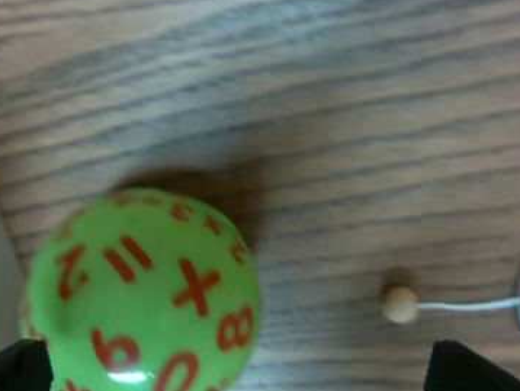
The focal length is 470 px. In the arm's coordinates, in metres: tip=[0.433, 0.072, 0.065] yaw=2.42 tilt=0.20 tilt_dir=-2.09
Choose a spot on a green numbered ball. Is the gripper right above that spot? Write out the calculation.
Green numbered ball: at (143, 300)
Spot straight below the gripper: (234, 320)
Gap right in the picture ≈ -0.021 m
Gap up in the picture ≈ 0.008 m
Picture right, in the arm's axes = (cos(yaw), sin(yaw)) = (cos(2.42), sin(2.42)) = (-0.751, 0.661)
Picture up, in the arm's axes = (-sin(yaw), cos(yaw)) = (-0.661, -0.751)
Move = gap right * picture right + gap up * picture up = -0.021 * (-0.751, 0.661) + 0.008 * (-0.661, -0.751) = (0.010, -0.020) m
Goal = tip + move = (0.433, 0.072) + (0.010, -0.020) = (0.443, 0.052) m
Length of the move = sqrt(0.010^2 + (-0.020)^2) = 0.022 m
Lined up (within 0.02 m)? 0.022 >= 0.02, so no
